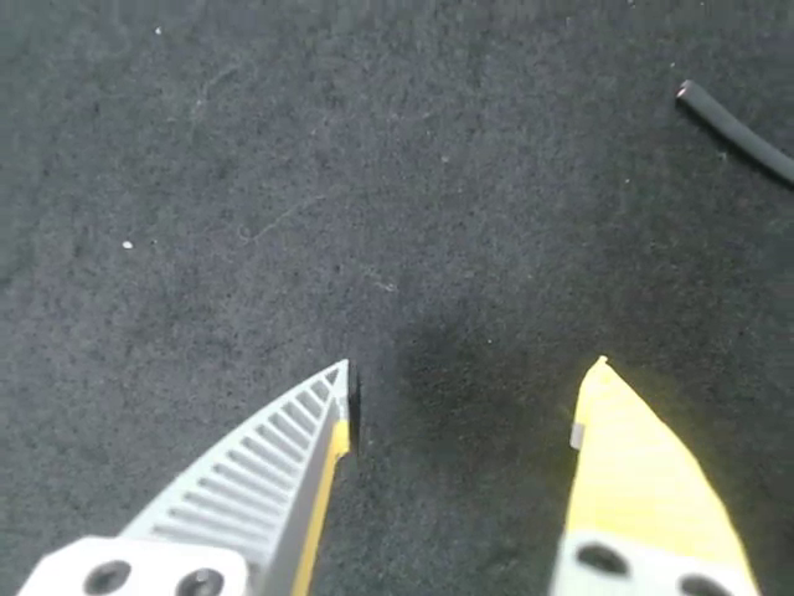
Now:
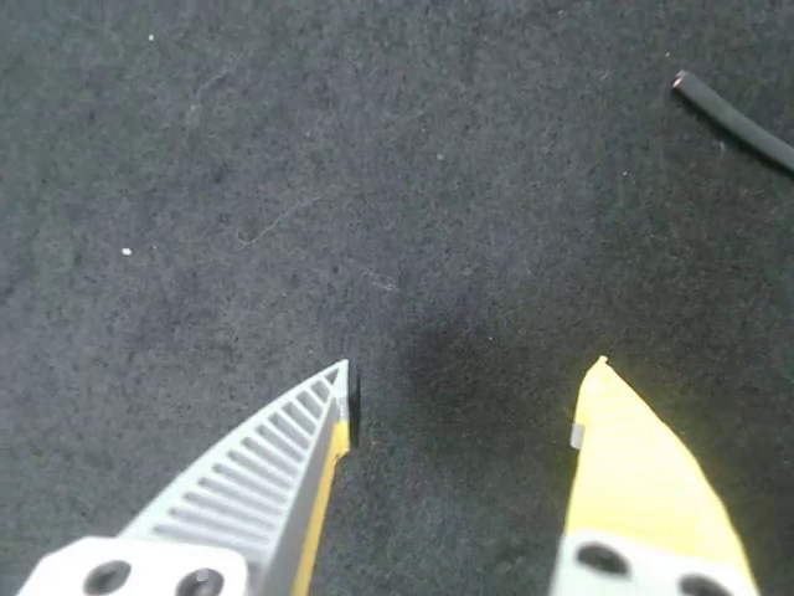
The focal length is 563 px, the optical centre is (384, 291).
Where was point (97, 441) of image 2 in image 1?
[92, 435]
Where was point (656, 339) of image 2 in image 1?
[654, 346]
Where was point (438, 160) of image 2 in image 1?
[443, 163]
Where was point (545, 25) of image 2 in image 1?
[552, 31]
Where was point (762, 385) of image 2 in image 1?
[756, 394]
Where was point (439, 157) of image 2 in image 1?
[444, 159]
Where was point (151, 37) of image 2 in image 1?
[159, 31]
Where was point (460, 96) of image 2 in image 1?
[467, 99]
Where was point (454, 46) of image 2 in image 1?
[462, 50]
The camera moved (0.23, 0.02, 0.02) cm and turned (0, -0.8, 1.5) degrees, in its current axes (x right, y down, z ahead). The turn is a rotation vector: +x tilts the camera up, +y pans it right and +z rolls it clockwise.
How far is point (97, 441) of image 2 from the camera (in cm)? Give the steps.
Same point in image 1: (92, 435)
Lens distortion: small
Without the rotation = (92, 435) rotated by (0, 0.8, -1.5) degrees = (106, 441)
Shift in x = 106 − 97 = 9 px, too small to triangulate
Estimated depth ≈ 14.8 cm
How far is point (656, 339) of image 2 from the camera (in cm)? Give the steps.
Same point in image 1: (654, 346)
Lens distortion: small
Without the rotation = (654, 346) rotated by (0, 0.8, -1.5) degrees = (665, 339)
Shift in x = 665 − 656 = 9 px, too small to triangulate
Estimated depth ≈ 14.5 cm
